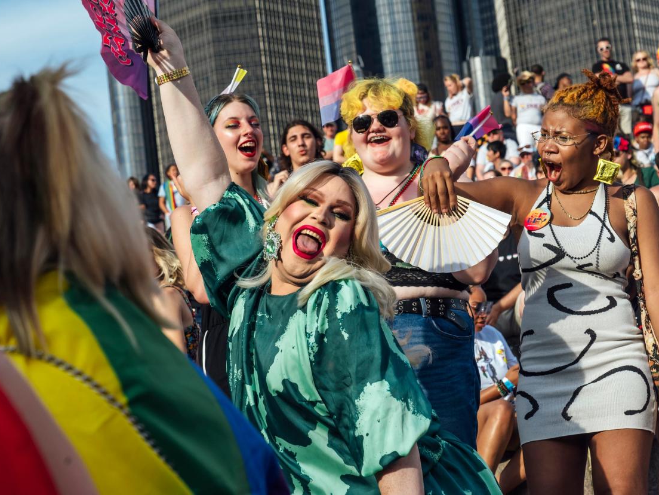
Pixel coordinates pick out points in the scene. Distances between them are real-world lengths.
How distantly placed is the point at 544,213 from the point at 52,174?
2990mm

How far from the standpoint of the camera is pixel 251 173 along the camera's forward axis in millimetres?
4549

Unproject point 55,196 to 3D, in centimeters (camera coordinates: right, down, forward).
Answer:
(-42, -8, 138)

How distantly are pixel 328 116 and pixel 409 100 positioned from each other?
46 centimetres

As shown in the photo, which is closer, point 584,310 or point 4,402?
point 4,402

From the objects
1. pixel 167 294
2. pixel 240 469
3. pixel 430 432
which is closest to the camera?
pixel 240 469

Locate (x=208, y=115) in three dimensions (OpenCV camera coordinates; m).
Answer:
(-0.62, -0.67, 4.63)

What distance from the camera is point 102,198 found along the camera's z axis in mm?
1440

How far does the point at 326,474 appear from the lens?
2.38 metres

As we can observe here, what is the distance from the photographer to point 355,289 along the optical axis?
7.87 ft

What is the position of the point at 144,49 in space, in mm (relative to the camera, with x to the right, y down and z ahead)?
(-615, -657, 3008)

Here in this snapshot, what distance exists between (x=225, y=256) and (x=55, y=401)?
62.7 inches

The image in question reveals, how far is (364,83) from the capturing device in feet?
14.0

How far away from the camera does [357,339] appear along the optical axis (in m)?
2.30

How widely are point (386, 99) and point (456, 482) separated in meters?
2.12

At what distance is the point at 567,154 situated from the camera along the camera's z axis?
158 inches

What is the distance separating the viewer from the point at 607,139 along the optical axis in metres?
4.07

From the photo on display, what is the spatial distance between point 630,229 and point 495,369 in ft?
8.14

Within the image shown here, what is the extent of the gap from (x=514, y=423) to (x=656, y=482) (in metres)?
0.86

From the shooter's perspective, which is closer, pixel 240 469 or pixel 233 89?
pixel 240 469

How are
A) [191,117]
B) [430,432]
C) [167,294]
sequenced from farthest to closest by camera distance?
1. [167,294]
2. [191,117]
3. [430,432]

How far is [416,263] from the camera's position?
11.9 feet

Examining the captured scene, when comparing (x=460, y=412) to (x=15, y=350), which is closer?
(x=15, y=350)
